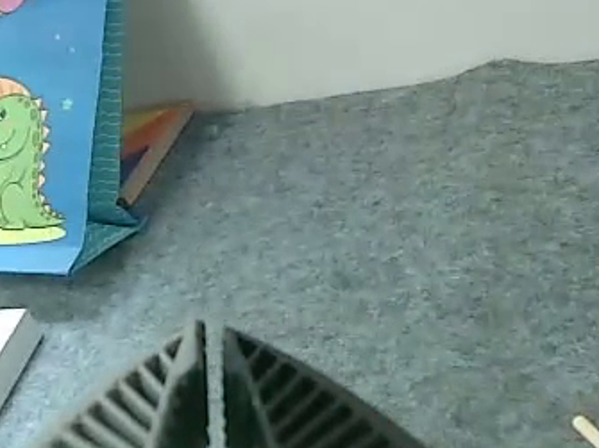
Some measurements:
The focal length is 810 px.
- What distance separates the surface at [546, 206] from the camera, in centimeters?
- It's about 41.9 cm away.
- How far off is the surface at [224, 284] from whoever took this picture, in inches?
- About 17.9 in.
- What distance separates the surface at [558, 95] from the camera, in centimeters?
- 49.0 cm from the camera.
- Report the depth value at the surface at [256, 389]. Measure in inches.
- The surface at [256, 389] sits about 4.4 in away.
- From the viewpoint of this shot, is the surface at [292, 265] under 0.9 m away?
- yes
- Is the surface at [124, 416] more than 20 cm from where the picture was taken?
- no
